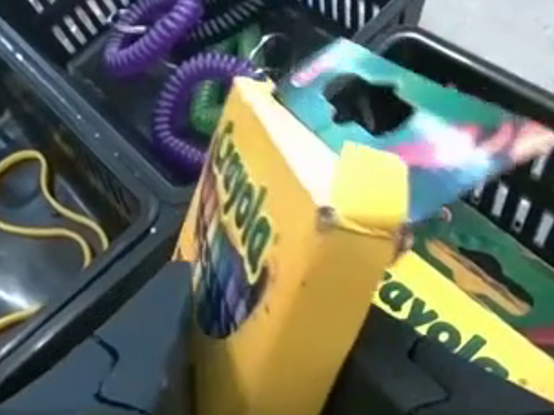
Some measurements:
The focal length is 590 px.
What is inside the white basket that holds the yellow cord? The basket is black, not white; it holds the yellow cord.
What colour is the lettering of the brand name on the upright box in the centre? Dark green.
Who's closer to the camera, the spot at pixel x=297, y=255 or the spot at pixel x=68, y=224? the spot at pixel x=297, y=255
How far is it from the spot at pixel x=37, y=232 over to the yellow-and-green crayon box at x=268, y=235? No need to be exact. 18 centimeters
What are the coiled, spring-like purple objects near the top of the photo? They appear to be purple plastic spiral coils, such as stretchable key cords.
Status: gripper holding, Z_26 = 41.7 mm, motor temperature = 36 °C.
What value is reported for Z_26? The reported value for Z_26 is 41.7 mm.
Is the spot at pixel x=37, y=232 nearer the camera than the spot at pixel x=500, y=414, or is it the reverse? the spot at pixel x=500, y=414
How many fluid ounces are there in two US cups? There are 16 US fluid ounces in two US cups.
From this vantage point, how far off is the spot at pixel x=84, y=184? No need to be exact. 22 centimeters
